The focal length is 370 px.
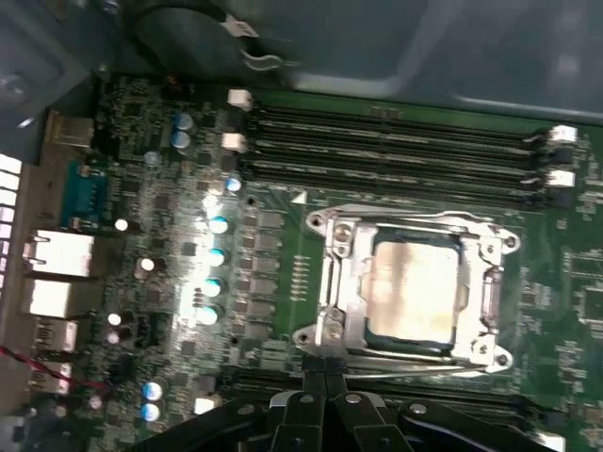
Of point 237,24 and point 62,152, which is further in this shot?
point 62,152

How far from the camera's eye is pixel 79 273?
0.149 metres

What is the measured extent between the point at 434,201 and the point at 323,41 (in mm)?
89

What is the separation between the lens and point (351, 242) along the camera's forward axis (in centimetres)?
17.6

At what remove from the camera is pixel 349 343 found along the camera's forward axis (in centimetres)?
17.0

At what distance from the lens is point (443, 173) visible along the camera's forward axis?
0.182m

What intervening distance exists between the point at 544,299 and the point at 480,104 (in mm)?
100

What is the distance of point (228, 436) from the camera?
9.9 cm

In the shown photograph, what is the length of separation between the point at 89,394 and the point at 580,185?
253mm

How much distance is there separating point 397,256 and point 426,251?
1.4cm

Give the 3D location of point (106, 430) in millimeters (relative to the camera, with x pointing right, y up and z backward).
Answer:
(-91, -94, -173)

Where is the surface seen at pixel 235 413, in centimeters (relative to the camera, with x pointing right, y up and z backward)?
(-1.9, -5.2, -10.4)

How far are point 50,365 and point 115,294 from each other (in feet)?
0.127

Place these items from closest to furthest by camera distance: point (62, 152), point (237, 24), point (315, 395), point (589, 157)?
point (315, 395)
point (237, 24)
point (62, 152)
point (589, 157)

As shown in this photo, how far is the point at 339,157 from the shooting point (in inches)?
7.12

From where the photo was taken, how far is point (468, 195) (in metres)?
0.181

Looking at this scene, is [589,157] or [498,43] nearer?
[498,43]

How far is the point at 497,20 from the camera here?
123 mm

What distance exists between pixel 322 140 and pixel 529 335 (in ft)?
0.452

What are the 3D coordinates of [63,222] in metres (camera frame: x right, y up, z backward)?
(-0.109, 0.004, -0.169)

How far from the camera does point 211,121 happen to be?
18.4 centimetres

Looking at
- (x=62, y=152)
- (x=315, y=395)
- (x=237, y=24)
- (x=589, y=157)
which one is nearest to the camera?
(x=315, y=395)

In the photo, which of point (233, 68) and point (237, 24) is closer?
point (237, 24)
